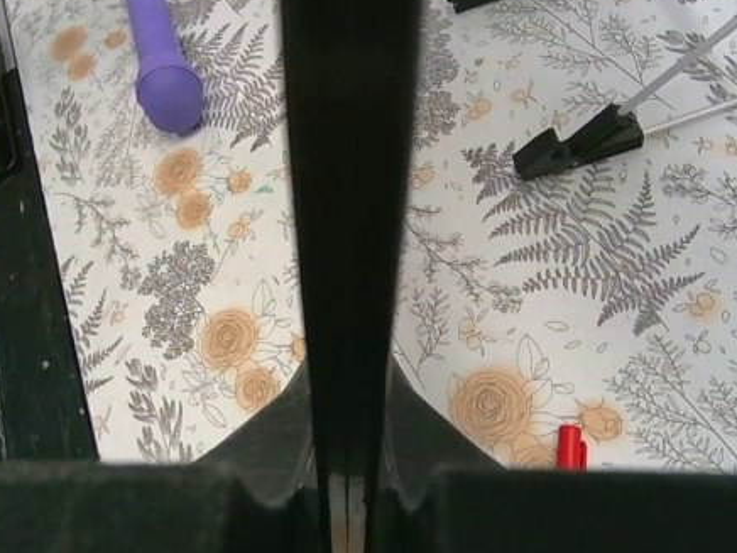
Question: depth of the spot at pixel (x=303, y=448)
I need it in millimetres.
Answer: Approx. 85 mm.

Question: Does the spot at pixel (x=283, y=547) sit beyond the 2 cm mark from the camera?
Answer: Yes.

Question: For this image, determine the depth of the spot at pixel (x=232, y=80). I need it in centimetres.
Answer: Approx. 51.2 cm.

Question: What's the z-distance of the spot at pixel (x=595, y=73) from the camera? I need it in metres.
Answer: Approx. 0.415 m.

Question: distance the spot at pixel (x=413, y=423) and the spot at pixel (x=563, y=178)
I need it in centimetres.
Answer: Approx. 32.9 cm.

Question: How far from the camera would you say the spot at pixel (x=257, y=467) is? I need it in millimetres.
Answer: Approx. 77 mm.

